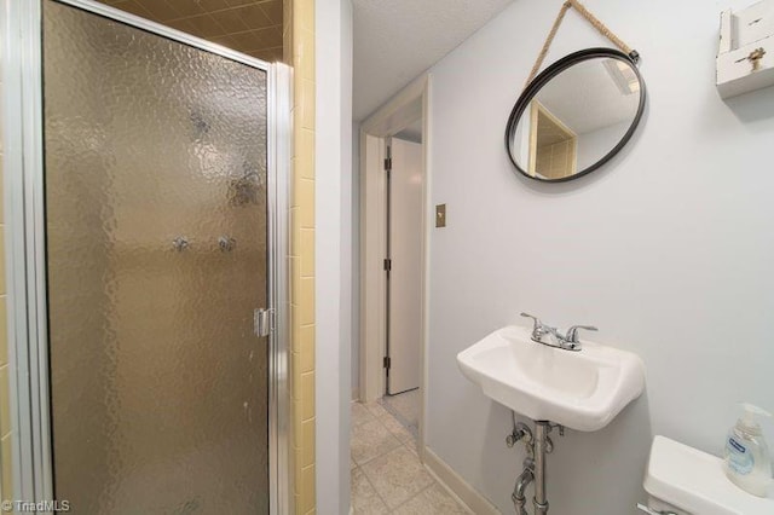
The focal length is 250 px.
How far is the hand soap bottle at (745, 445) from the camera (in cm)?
50.6
